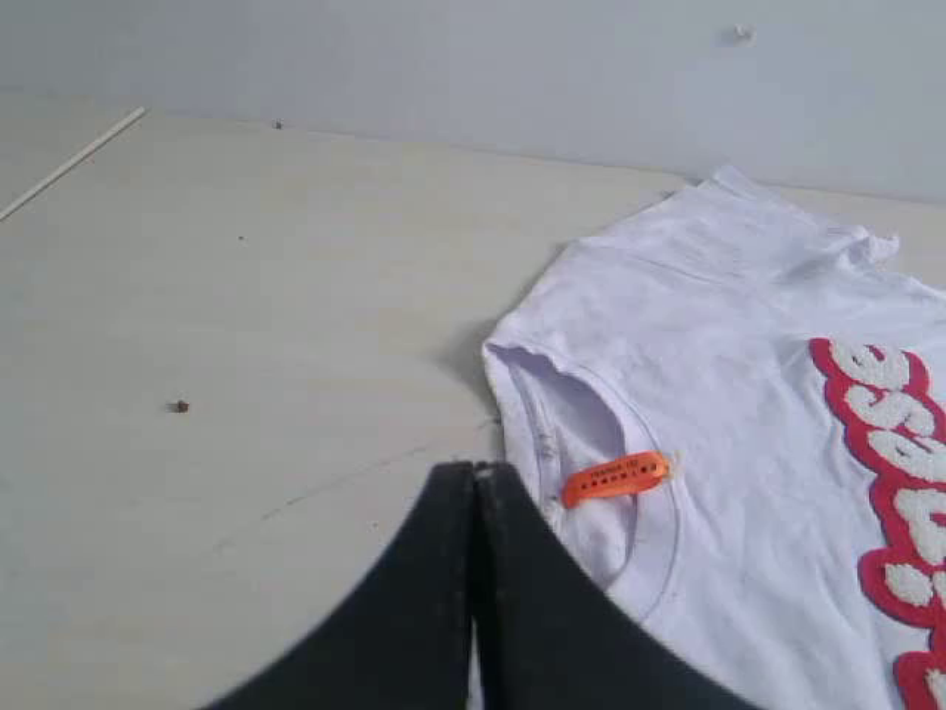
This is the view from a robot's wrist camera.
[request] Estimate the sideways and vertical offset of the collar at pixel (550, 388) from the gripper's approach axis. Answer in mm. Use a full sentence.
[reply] To center the collar at pixel (550, 388) on the tool axis, the gripper moves 43 mm to the right and 104 mm down.
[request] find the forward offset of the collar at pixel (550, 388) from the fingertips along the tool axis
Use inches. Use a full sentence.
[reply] The approach depth from the fingertips to the collar at pixel (550, 388) is about 10.4 in.
